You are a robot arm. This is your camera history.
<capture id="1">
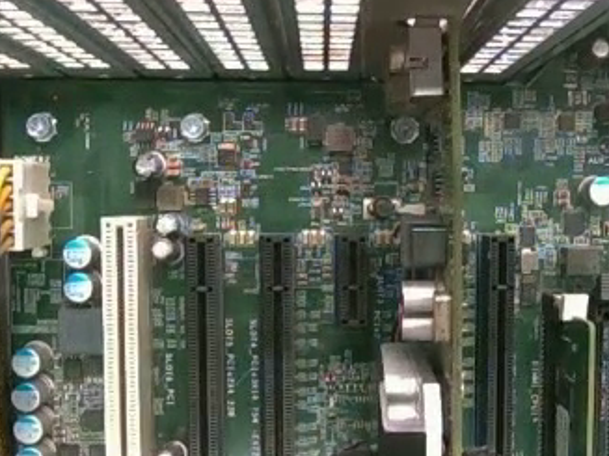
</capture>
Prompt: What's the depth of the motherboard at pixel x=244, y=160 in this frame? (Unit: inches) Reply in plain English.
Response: The depth is 8 inches.

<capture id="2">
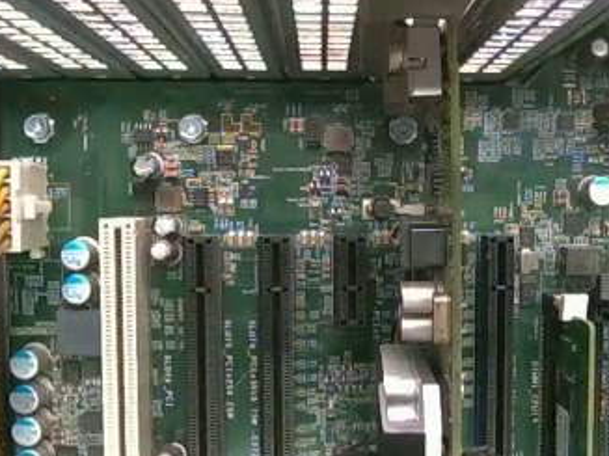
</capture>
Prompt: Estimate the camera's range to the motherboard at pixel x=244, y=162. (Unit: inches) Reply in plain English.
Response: Somewhere near 8 inches.

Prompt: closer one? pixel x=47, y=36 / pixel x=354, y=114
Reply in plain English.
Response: Pixel x=47, y=36 is the nearer one.

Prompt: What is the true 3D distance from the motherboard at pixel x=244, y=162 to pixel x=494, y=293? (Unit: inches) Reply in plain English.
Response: Somewhere around 3 inches.

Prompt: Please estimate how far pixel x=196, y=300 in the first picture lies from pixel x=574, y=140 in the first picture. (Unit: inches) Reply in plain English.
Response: Close to 5 inches.

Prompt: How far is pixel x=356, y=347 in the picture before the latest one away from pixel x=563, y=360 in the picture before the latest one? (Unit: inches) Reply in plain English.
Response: Estimated: 2 inches.

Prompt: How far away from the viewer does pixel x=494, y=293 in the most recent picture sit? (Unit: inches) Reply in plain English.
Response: Roughly 8 inches from the viewpoint.

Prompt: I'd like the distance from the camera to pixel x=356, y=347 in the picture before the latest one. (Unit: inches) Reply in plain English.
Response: 8 inches from the camera.

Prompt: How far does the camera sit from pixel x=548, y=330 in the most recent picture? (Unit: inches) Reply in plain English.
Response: The depth is 8 inches.

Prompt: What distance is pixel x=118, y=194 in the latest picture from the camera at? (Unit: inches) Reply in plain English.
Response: Somewhere near 8 inches.

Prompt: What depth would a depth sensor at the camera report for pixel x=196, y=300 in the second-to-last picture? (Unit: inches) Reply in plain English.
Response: About 8 inches.

